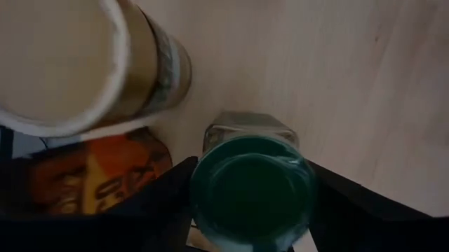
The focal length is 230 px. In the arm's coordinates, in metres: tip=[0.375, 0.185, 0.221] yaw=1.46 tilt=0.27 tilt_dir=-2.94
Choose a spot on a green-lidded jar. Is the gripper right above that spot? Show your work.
Green-lidded jar: at (252, 190)
Going straight down, the gripper lands at: (247, 167)
Offset right in the picture ~ 0.002 m
Offset up in the picture ~ 0.000 m
Picture right, in the arm's axes = (cos(yaw), sin(yaw)) = (cos(1.46), sin(1.46)) = (0.111, 0.994)
Picture up, in the arm's axes = (-sin(yaw), cos(yaw)) = (-0.994, 0.111)
Move = offset right * picture right + offset up * picture up = 0.002 * (0.111, 0.994) + 0.000 * (-0.994, 0.111) = (0.000, 0.002) m
Target = tip + move = (0.375, 0.185) + (0.000, 0.002) = (0.375, 0.187) m
Length of the move = sqrt(0.000**2 + 0.002**2) = 0.002 m
Lined up (within 0.02 m)? 0.002 < 0.02, so yes
